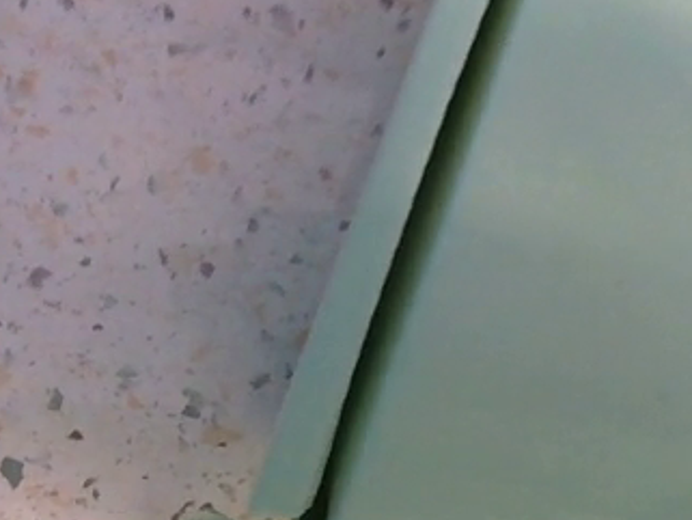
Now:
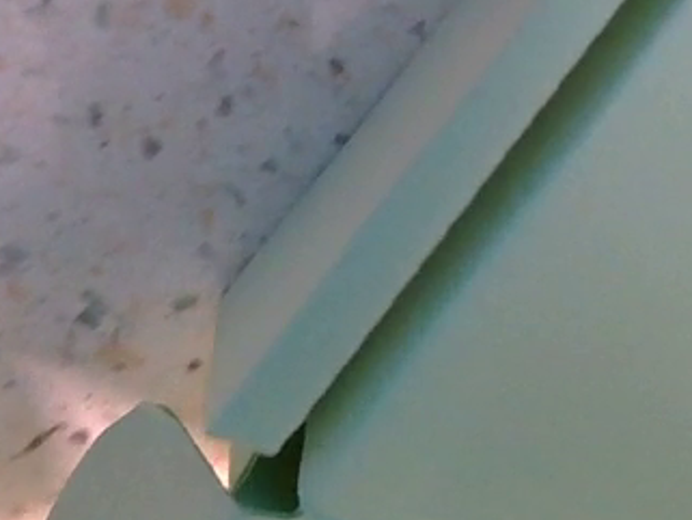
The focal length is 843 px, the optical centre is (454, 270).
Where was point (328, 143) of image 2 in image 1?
[336, 231]
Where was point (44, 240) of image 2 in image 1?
[147, 358]
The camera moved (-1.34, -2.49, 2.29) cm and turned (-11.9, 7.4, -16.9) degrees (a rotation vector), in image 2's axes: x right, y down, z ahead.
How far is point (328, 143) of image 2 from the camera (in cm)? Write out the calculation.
In image 1: (336, 231)
Lens distortion: small
With the camera's turn undone = (336, 231) rotated by (11.9, -7.4, 16.9) degrees = (262, -2)
Parallax in y = -2 - 143 = -145 px
Pixels from centre = -2 - 270 = -272 px
Depth = (focal length · move down - pixels from centre · move ahead) / parallax = (843 · (-2.49) - (-272) · 2.29) / (-145) = (-2099.07 - (-622.88)) / (-145) = -1476.19 / (-145) = 10.2 cm
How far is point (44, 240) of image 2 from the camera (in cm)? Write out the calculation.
In image 1: (147, 358)
Lens distortion: small
With the camera's turn undone = (147, 358) rotated by (11.9, -7.4, 16.9) degrees = (27, 68)
Parallax in y = 68 - 240 = -172 px
Pixels from centre = 68 - 270 = -202 px
Depth = (focal length · move down - pixels from centre · move ahead) / parallax = (843 · (-2.49) - (-202) · 2.29) / (-172) = (-2099.07 - (-462.58)) / (-172) = -1636.49 / (-172) = 9.5 cm
